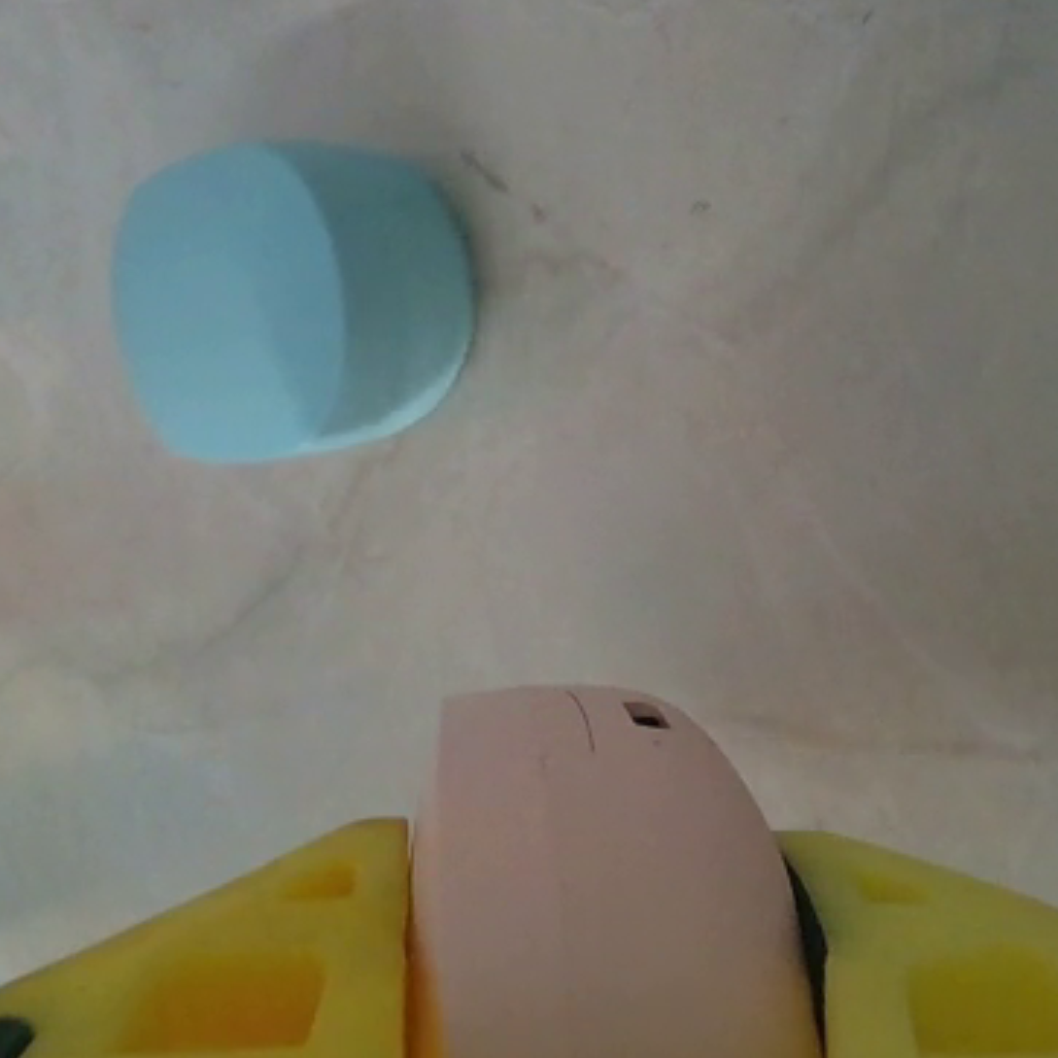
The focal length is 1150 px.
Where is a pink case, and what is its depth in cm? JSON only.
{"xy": [607, 925], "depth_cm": 7.0}
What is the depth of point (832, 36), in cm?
11.1
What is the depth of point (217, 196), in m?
0.144
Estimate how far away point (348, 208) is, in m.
0.134
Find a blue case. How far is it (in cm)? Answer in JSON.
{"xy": [292, 301], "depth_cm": 13.8}
